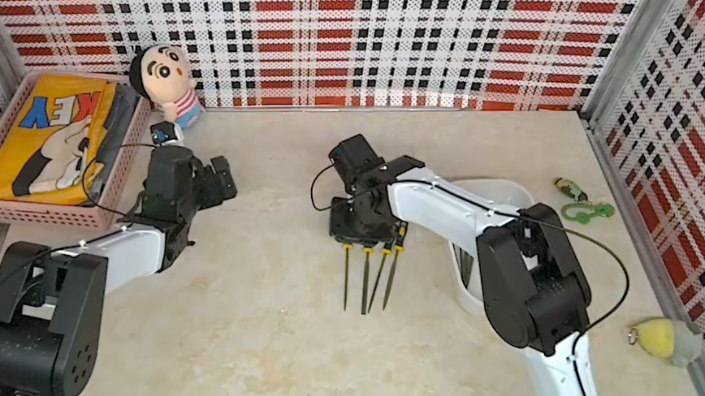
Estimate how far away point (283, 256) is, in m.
1.028
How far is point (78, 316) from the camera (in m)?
0.515
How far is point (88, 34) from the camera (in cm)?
114.6
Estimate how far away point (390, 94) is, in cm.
128.7
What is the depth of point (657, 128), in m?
1.085
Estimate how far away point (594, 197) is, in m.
1.097
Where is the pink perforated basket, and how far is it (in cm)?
(55, 213), 102.1 cm
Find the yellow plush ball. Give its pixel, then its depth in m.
(656, 334), 0.877 m
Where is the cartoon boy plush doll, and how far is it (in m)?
(161, 71), 1.106 m
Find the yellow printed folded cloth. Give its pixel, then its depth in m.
(52, 148), 1.087 m
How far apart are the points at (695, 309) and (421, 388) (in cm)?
49.6
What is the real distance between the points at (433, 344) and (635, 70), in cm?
67.9
